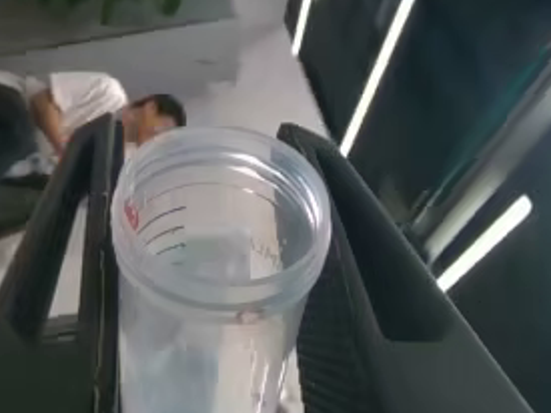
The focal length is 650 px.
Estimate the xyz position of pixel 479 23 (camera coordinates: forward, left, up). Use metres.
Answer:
(3.367, -0.973, 0.899)

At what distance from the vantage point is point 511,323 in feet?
13.564

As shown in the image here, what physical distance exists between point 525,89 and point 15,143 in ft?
7.590

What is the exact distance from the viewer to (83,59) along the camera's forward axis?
121.02 inches

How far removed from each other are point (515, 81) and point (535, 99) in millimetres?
153

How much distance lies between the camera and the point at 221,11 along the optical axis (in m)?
3.191

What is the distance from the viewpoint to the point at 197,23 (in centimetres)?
313.9

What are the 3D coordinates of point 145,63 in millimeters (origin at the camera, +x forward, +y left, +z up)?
(3204, 659, 724)

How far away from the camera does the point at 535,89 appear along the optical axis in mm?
3146

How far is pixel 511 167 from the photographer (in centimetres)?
359.5

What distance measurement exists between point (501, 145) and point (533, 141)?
0.146 meters

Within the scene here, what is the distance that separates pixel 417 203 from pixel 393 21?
1.132m

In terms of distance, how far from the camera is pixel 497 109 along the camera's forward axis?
3378mm

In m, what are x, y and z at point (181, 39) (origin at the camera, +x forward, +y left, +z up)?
(3.174, 0.470, 0.831)

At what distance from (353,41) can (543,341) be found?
87.02 inches

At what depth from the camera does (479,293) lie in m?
4.302

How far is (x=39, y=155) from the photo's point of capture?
218.2 centimetres
